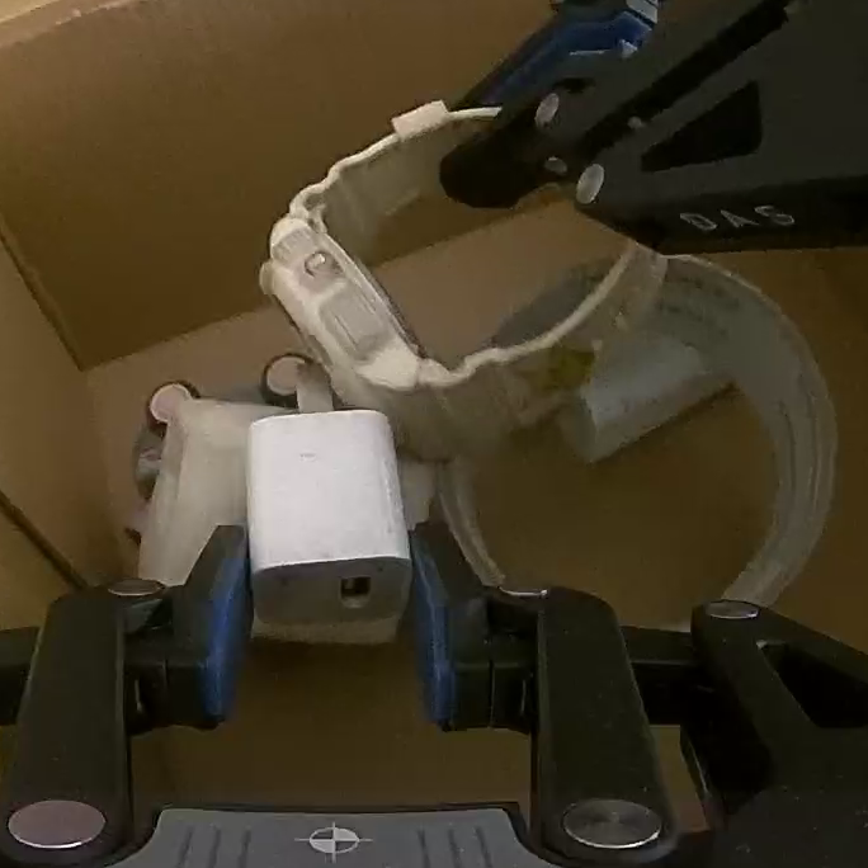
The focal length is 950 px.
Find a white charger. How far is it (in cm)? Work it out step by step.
Location: (324, 496)
Edge pixels: (248, 533), (408, 524)
Span in pixels = sqrt((408 - 248)^2 + (533 - 524)^2) = 160 px
True span ≈ 2.3 cm
Distance = focal length * true span / span in pixels = 950 * 2.3 / 160 = 13.7 cm
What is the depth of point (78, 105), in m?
0.224
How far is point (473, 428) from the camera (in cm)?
16.7
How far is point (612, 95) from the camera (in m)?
0.142
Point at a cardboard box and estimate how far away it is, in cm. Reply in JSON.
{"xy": [32, 255], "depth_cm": 25.1}
